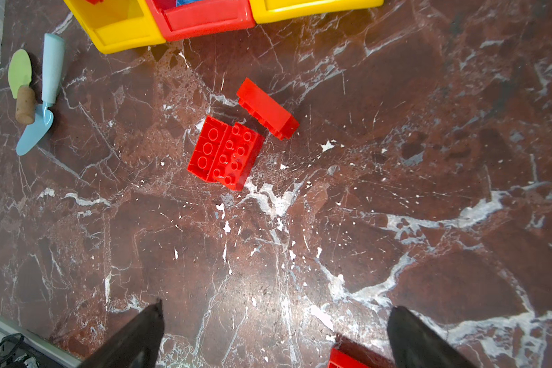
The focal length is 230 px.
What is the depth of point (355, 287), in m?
0.22
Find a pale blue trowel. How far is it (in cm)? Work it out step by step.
Position in the image: (37, 128)
Edge pixels: (30, 149), (59, 37)
Span in pixels = √((59 − 30)² + (149 − 37)²) = 116 px
Real span ≈ 18.2 cm
Depth = focal length × real span ÷ span in pixels = 230 × 18.2 ÷ 116 = 36.1 cm
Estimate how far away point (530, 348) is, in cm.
17.1
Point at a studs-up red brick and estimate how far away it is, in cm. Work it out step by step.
Position in the image: (227, 148)
Edge pixels: (215, 181), (237, 123)
Span in pixels = √((237 − 215)² + (181 − 123)²) = 62 px
Real span ≈ 6.4 cm
Depth = focal length × real span ÷ span in pixels = 230 × 6.4 ÷ 62 = 23.7 cm
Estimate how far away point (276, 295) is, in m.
0.24
